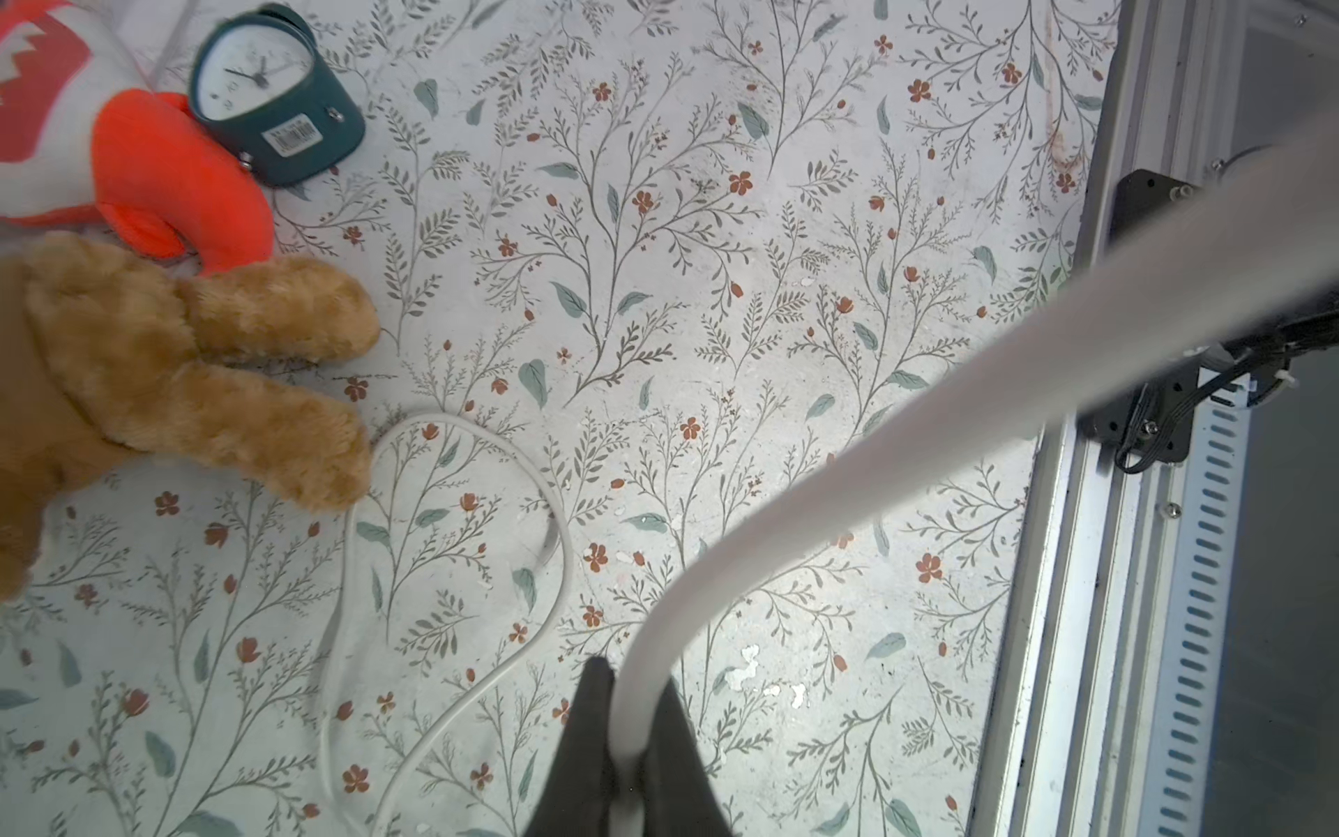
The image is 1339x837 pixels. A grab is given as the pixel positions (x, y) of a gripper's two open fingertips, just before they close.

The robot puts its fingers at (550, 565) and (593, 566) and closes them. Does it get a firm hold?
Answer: Yes

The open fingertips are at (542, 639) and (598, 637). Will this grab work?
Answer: No

